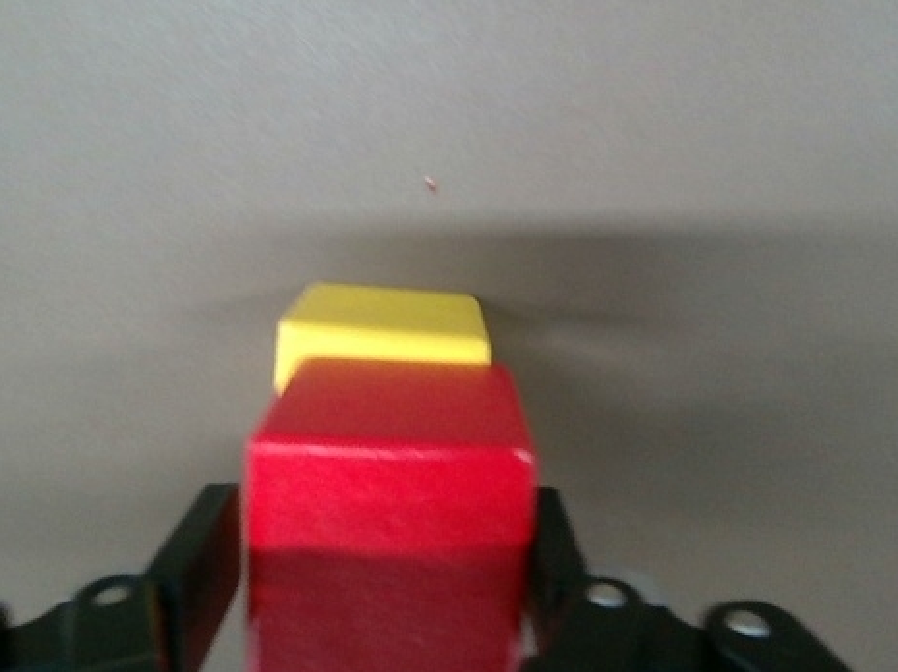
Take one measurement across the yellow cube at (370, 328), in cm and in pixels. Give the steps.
Physical size ≈ 5.3 cm
Endpoints: (276, 341), (481, 314)
Size in pixels = sqrt((481 - 276)^2 + (341 - 314)^2) = 207 px
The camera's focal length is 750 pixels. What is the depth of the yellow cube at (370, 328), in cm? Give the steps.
Depth = focal length * physical size / size in pixels = 750 * 5.3 / 207 = 19.2 cm
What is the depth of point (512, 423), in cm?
14.0
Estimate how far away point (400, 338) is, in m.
0.170
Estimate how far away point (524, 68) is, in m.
0.206
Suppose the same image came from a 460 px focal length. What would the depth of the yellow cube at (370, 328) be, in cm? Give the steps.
Depth = focal length * physical size / size in pixels = 460 * 5.3 / 207 = 11.8 cm
